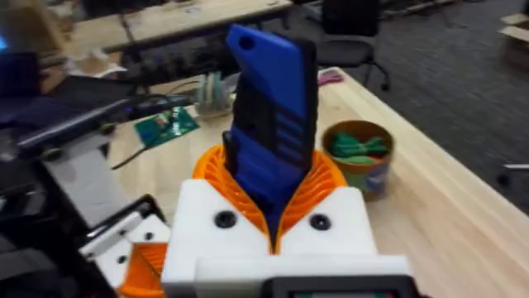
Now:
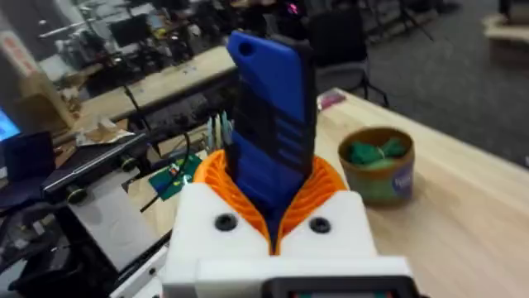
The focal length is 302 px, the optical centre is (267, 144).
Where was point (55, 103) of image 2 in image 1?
[46, 22]
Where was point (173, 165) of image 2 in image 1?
[160, 115]
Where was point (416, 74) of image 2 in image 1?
[423, 58]
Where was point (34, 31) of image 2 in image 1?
out of view
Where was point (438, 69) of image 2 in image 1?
[446, 58]
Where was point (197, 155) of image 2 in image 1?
[186, 108]
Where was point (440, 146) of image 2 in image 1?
[422, 149]
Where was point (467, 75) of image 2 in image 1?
[473, 70]
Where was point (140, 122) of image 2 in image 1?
[136, 54]
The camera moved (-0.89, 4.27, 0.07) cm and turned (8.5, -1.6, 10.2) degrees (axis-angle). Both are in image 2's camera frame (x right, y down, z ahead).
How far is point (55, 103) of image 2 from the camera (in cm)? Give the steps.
Match in image 1: (46, 22)
Lens distortion: small
With the camera's turn undone = (46, 22) rotated by (-8.5, 1.6, -10.2) degrees = (53, 110)
Parallax in y = 110 - 103 = 7 px, too small to triangulate
Depth by eye ≈ 210.2 cm
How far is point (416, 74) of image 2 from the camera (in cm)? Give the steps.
Match in image 1: (423, 58)
Lens distortion: small
With the camera's turn undone = (423, 58) rotated by (-8.5, 1.6, -10.2) degrees = (414, 78)
Parallax in y = 78 - 74 = 4 px, too small to triangulate
Depth by eye ≈ 293.9 cm
